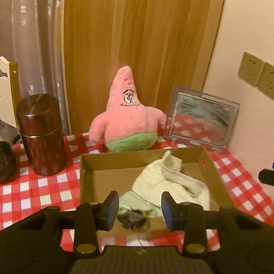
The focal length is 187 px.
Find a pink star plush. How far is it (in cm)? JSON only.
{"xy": [128, 121], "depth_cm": 47.1}
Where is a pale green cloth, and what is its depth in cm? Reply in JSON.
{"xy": [133, 201], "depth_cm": 38.8}
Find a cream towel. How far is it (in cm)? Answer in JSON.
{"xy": [170, 179], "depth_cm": 40.5}
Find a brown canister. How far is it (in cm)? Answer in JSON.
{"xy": [42, 139], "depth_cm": 38.7}
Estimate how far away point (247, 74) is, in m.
0.479
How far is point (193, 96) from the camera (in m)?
0.541
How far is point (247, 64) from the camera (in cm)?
46.7
